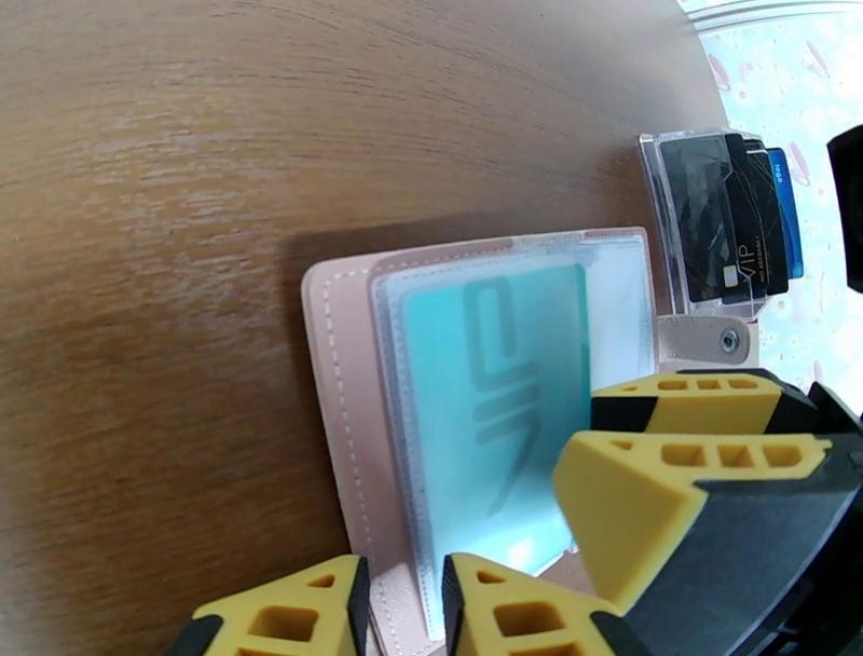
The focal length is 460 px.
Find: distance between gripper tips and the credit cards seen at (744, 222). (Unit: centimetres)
21.5 cm
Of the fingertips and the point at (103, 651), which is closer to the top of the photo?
the fingertips
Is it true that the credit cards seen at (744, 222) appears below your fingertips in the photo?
no
